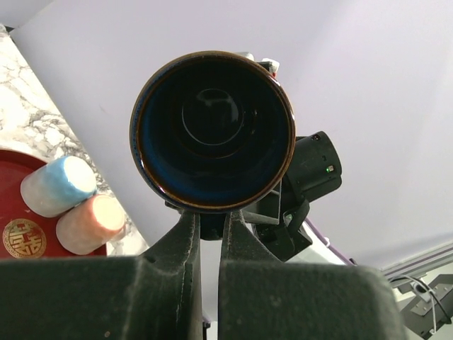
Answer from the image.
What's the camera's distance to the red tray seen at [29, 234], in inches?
17.5
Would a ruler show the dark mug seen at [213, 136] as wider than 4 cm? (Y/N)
Y.
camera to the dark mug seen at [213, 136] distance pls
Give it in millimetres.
132
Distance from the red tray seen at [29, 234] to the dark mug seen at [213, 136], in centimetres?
46.0
